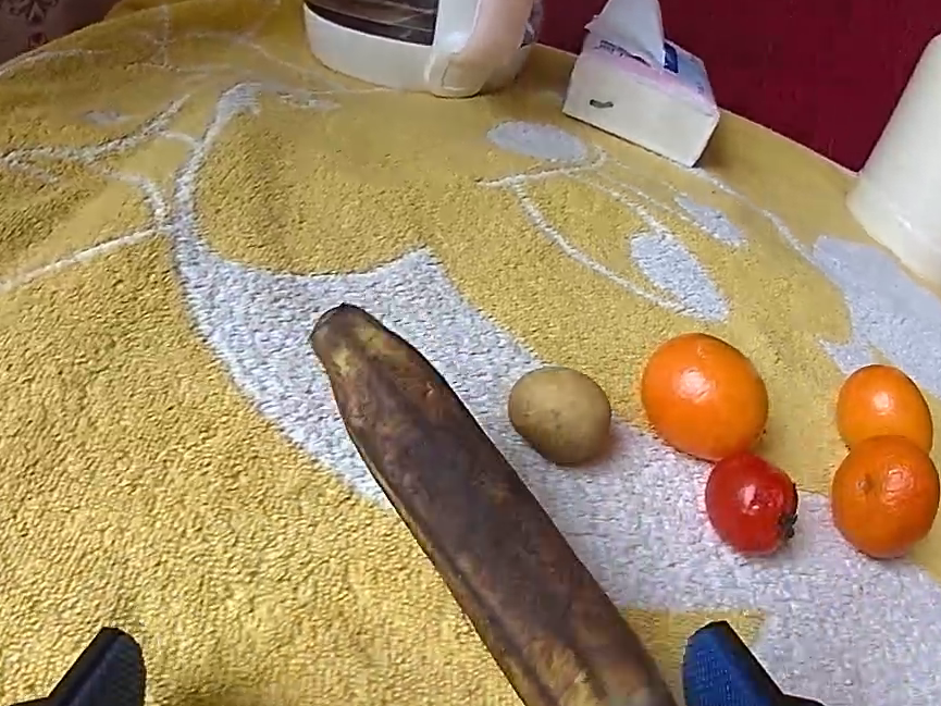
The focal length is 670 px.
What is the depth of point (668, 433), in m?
0.192
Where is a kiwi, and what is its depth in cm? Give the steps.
Location: (560, 416)
Opposite edges: (508, 417), (611, 417)
Size in pixels = 611 - 508 = 103 px
Physical size ≈ 2.8 cm
Distance = focal length * physical size / size in pixels = 670 * 2.8 / 103 = 18.2 cm
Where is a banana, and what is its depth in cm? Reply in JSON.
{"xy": [484, 549], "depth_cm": 12.5}
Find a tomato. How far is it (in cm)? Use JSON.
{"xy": [751, 500], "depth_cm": 16.6}
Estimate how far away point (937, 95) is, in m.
0.315
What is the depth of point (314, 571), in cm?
15.0
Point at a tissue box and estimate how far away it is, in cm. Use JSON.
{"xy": [642, 87], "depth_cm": 34.4}
